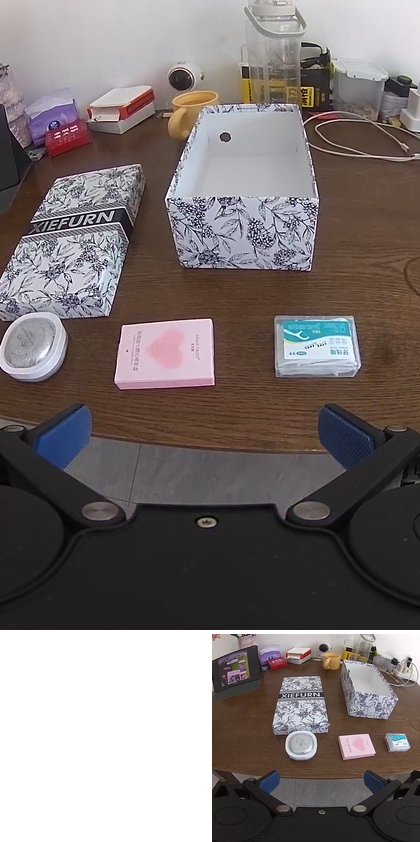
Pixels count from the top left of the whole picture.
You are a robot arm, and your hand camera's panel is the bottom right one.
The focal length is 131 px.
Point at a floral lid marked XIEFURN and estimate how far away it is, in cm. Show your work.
Location: (302, 705)
Edges: (276, 706), (325, 704)
Size in pixels = √((325 − 276)² + (706 − 704)²) = 49 px
True size ≈ 15.7 cm
Distance = focal length × true size ÷ size in pixels = 131 × 15.7 ÷ 49 = 42.0 cm
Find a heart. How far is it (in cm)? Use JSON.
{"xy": [356, 746], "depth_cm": 34.5}
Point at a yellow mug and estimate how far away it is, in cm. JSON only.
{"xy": [332, 661], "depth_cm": 59.4}
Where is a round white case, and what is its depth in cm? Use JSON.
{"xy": [301, 745], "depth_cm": 31.6}
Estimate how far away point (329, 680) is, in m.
0.57
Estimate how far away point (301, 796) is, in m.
0.93
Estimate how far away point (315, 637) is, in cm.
63.9
